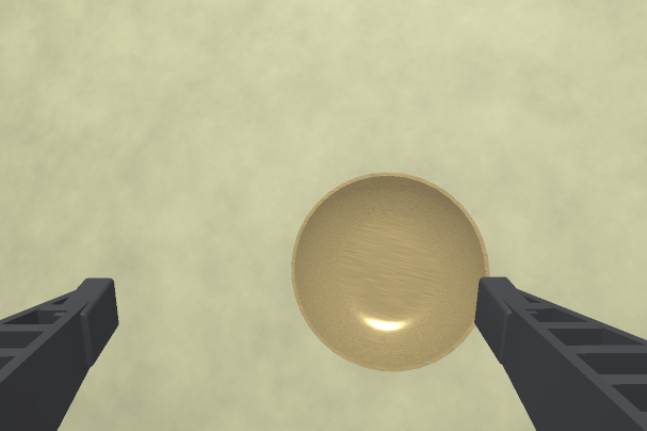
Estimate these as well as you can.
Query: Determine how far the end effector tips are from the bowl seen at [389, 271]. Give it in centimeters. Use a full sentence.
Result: The straight-line distance between the gripper tips and the bowl is 30.8 cm.
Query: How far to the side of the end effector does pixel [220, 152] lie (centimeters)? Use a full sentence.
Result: The lateral offset of pixel [220, 152] from the gripper fingertips is 7.8 cm left.
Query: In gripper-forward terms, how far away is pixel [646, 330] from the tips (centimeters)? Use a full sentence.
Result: The remaining forward travel before the fingers are even with pixel [646, 330] is 20.9 cm.
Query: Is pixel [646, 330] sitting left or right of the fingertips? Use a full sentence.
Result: To line up with pixel [646, 330], the gripper must shift right.
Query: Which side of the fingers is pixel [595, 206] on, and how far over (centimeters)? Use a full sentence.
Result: The sideways correction needed to align the end effector with pixel [595, 206] is 24.2 cm right.
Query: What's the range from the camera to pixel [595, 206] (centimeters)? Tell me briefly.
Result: Pixel [595, 206] is at a depth of 39.7 cm.
